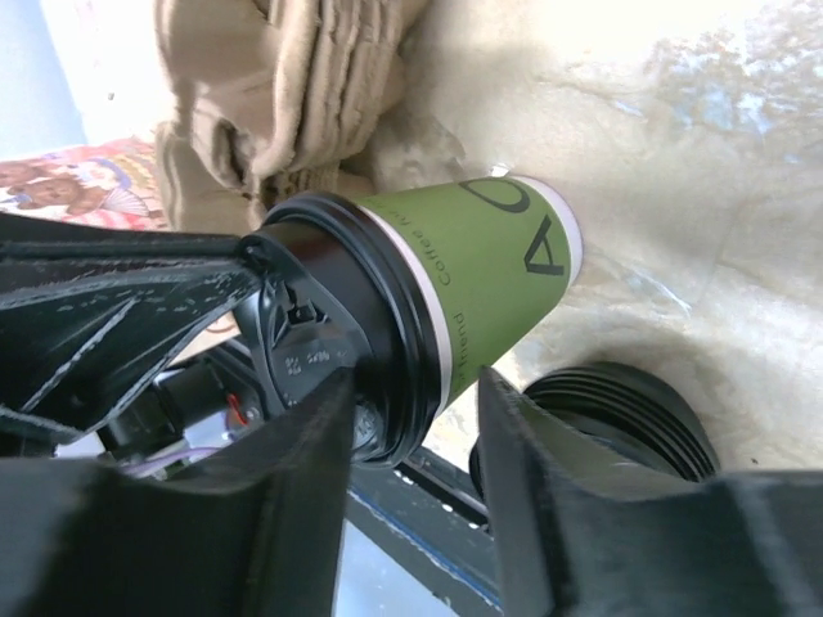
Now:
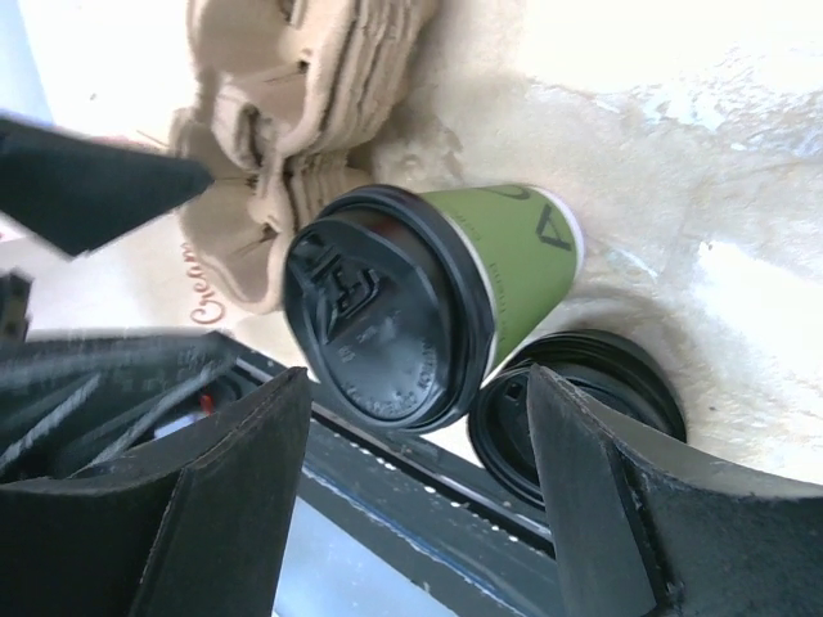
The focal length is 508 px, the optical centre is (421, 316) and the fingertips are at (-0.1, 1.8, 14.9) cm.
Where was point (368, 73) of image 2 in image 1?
[343, 83]
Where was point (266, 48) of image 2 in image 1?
[244, 51]
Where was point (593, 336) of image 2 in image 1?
[611, 374]
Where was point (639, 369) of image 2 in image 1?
[662, 419]
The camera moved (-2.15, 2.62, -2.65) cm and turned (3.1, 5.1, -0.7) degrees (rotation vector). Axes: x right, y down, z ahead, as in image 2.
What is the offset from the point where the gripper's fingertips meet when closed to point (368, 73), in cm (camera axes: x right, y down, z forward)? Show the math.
In image 1: (343, 83)
Lens distortion: small
With the camera's turn undone = (343, 83) rotated by (-3.1, -5.1, 0.7) degrees = (301, 111)
Parallax in x = 301 - 368 = -67 px
Pixels from centre = 301 - 421 = -120 px
Depth = (focal length * move right - pixels from centre * move ahead) / parallax = (508 * (-2.15) - (-120) * (-2.65)) / (-67) = (-1092.2 - 318) / (-67) = -1410.2 / (-67) = 21.0 cm
Right of the camera = (x - centre x) * depth / focal length = (368 - 421) * 21.0 / 508 = -2.2 cm
Down from the camera = (y - centre y) * depth / focal length = (73 - 316) * 21.0 / 508 = -10.0 cm
From the fingertips = (right, down, depth) - fingertips = (-2.2, -10.0, 21.0) - (-0.1, 1.8, 14.9) = (-2.1, -11.8, 6.1) cm
Would the fingertips close on that exact spot? no
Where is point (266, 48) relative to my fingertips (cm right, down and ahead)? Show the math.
In image 1: (244, 51)
Lens distortion: small
With the camera's turn undone = (244, 51) rotated by (-3.1, -5.1, 0.7) degrees = (200, 74)
Parallax in x = 200 - 266 = -66 px
Pixels from centre = 200 - 421 = -221 px
Depth = (focal length * move right - pixels from centre * move ahead) / parallax = (508 * (-2.15) - (-221) * (-2.65)) / (-66) = (-1092.2 - 585.65) / (-66) = -1677.85 / (-66) = 25.4 cm
Right of the camera ~ -7.9 cm
Down from the camera ~ -13.6 cm
From the fingertips = (right, down, depth) - fingertips = (-7.9, -13.6, 25.4) - (-0.1, 1.8, 14.9) = (-7.8, -15.4, 10.5) cm
Would the fingertips close on that exact spot? no
